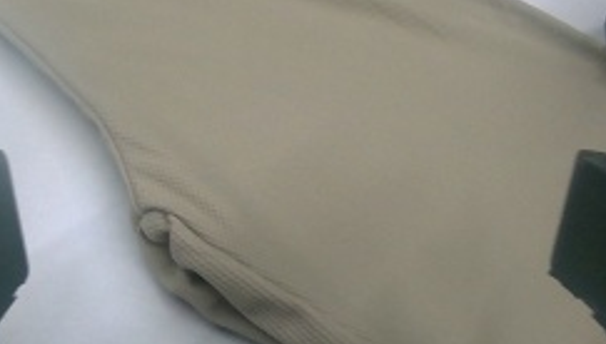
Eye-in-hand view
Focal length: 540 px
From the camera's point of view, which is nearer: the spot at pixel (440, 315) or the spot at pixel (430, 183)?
The spot at pixel (440, 315)
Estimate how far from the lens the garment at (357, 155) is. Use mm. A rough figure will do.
Approx. 164 millimetres
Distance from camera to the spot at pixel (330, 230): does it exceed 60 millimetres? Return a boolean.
True
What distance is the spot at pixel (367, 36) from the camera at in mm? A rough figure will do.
Approx. 204 millimetres
